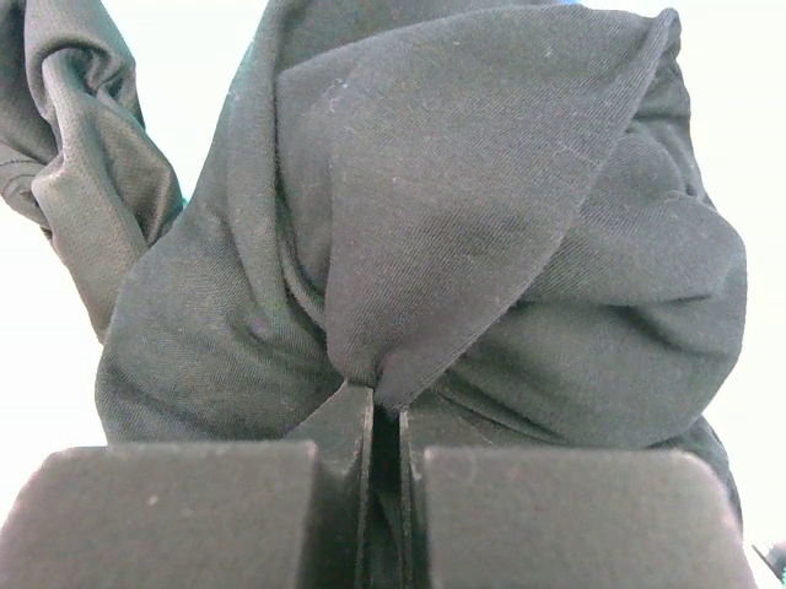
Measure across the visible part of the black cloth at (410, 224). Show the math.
Actual span ≈ 20.7 cm
Opposite edges: (39, 224), (727, 224)
Span in the image = 727 - 39 = 688 px
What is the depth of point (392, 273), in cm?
9.8
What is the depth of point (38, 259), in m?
0.226
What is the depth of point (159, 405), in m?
0.124
